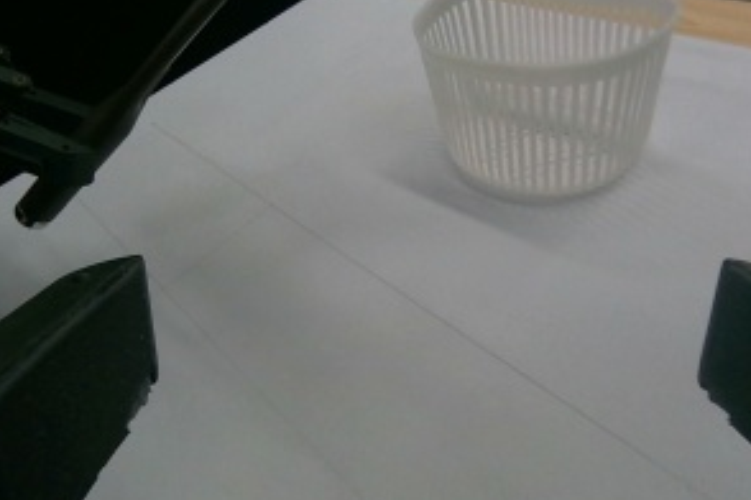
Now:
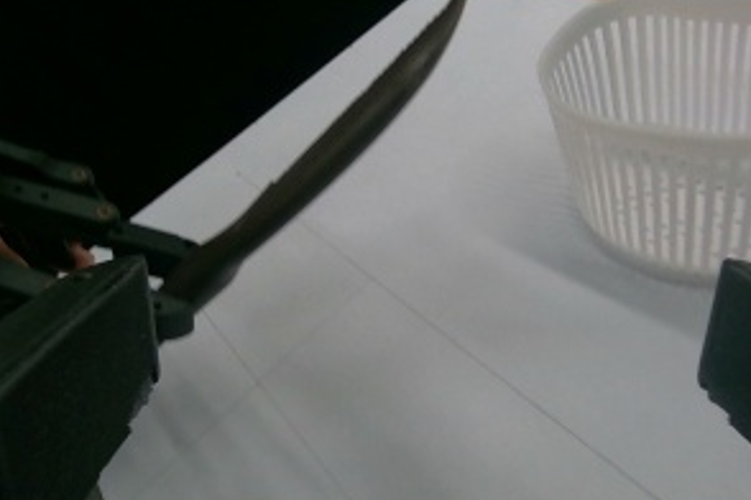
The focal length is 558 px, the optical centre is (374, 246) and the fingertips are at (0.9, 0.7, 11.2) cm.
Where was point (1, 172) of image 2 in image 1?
out of view
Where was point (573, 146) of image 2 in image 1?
[439, 90]
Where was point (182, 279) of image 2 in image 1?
[86, 132]
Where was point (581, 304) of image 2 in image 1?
[442, 221]
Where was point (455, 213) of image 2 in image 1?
[347, 154]
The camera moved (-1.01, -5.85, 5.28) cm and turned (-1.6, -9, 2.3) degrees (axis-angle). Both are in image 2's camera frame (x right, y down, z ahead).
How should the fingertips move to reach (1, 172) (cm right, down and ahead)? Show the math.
Match in image 1: out of view, so can't triangulate
Estimated depth ≈ 21.7 cm
Right of the camera ≈ -14.7 cm
Down from the camera ≈ -2.9 cm
Offset = (right, down, depth) - fingertips = (-14.7, -2.9, 21.7) - (0.9, 0.7, 11.2) = (-15.6, -3.6, 10.5) cm
Between the fingers? no
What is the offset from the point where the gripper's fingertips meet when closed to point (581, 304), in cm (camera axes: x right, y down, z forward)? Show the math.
Match in image 1: (442, 221)
Lens distortion: small
Without the rotation = (442, 221) rotated by (1.6, 9, -2.3) degrees = (532, 200)
Disparity in y = 200 - 304 = -104 px
Pixels from centre = 200 - 246 = -46 px
Depth = (focal length × move down - pixels from centre × move ahead) / disparity = (558 × (-5.85) - (-46) × 5.28) / (-104) = (-3264.3 - (-242.88)) / (-104) = -3021.42 / (-104) = 29.1 cm
Right of the camera = (x - centre x) × depth / focal length = (581 - 374) × 29.1 / 558 = 10.8 cm
Down from the camera = (y - centre y) × depth / focal length = (304 - 246) × 29.1 / 558 = 3.0 cm
Offset = (right, down, depth) - fingertips = (10.8, 3.0, 29.1) - (0.9, 0.7, 11.2) = (9.9, 2.3, 17.9) cm
Between the fingers? no
